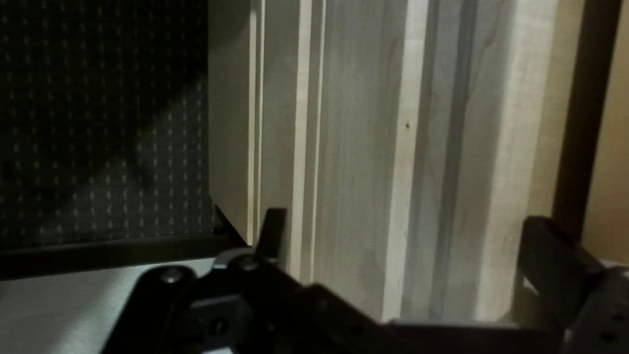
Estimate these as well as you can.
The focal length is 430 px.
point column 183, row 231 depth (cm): 83
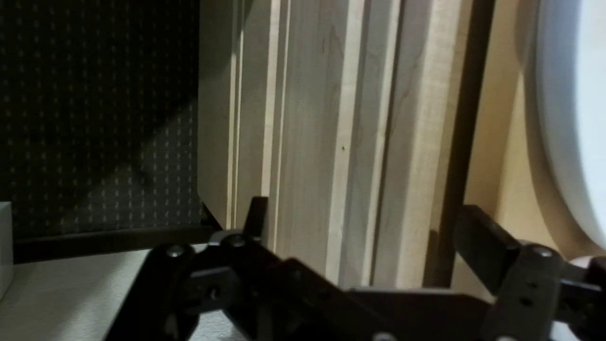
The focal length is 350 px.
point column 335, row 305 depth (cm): 8
